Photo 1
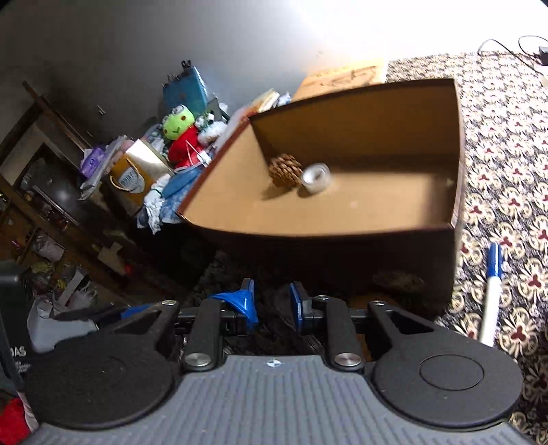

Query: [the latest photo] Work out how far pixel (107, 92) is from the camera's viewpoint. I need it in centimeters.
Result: 104.2 centimeters.
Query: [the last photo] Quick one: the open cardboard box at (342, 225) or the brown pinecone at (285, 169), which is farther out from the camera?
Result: The brown pinecone.
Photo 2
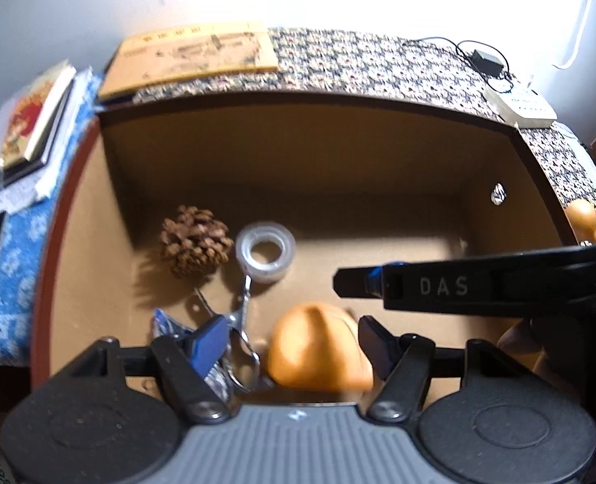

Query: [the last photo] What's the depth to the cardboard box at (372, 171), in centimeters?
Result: 23.0 centimeters.
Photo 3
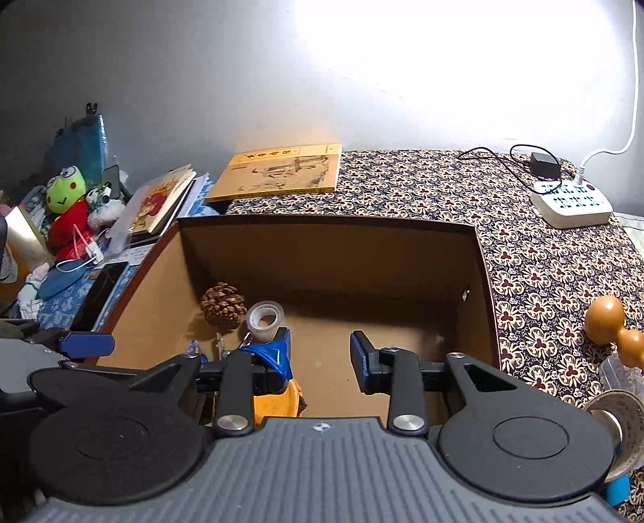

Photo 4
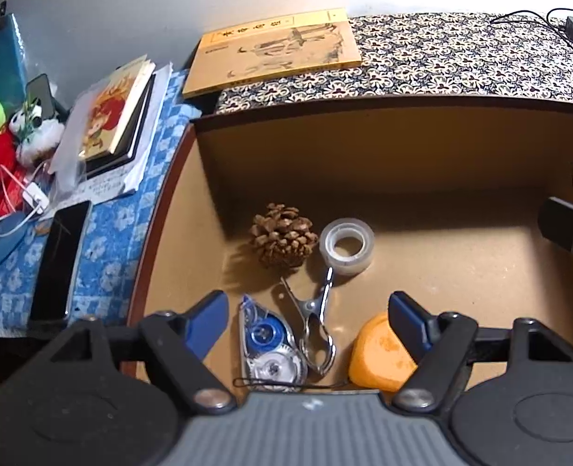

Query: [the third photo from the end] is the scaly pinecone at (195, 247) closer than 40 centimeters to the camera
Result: Yes.
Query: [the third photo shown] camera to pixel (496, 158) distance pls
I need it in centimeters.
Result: 52.0 centimeters.
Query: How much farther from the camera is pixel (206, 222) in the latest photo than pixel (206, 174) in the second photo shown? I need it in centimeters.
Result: 5.1 centimeters.
